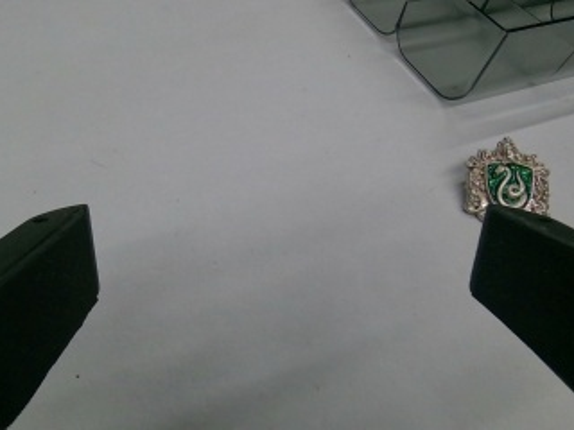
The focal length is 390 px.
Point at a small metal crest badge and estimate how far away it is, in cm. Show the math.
Position in the image: (508, 176)
Endpoints: (467, 179), (547, 179)
Size in the image = 547 − 467 = 80 px
Actual size ≈ 3.2 cm
Depth = focal length × actual size ÷ size in the image = 390 × 3.2 ÷ 80 = 15.6 cm
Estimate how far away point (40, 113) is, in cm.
17.7
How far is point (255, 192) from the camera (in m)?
0.160
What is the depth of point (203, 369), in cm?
12.0
